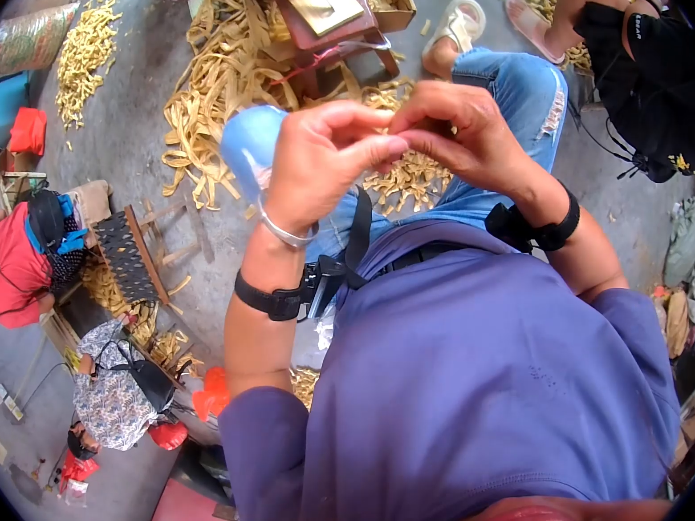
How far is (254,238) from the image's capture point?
0.212 meters

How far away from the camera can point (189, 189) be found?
84.7cm

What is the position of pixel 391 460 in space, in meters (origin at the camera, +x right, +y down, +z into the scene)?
(0.028, 0.126, 0.136)

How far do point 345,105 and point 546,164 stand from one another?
314mm

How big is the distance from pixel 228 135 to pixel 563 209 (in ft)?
1.269

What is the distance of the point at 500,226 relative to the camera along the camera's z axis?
0.858ft

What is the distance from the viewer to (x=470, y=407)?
14.5cm

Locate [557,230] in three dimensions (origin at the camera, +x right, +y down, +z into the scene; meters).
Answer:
(0.198, -0.027, 0.200)

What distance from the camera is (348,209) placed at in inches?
15.88

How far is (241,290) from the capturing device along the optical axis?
0.783 feet

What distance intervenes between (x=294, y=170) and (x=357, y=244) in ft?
0.700

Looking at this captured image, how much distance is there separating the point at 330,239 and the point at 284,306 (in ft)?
0.527

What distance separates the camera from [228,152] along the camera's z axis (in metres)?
0.313

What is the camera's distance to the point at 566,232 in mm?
198

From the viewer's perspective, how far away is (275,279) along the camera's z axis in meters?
0.226

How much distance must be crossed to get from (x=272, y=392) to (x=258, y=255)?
13.6 cm

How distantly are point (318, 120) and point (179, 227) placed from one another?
1.002 metres

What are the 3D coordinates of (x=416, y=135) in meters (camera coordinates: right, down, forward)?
(0.053, -0.094, 0.186)
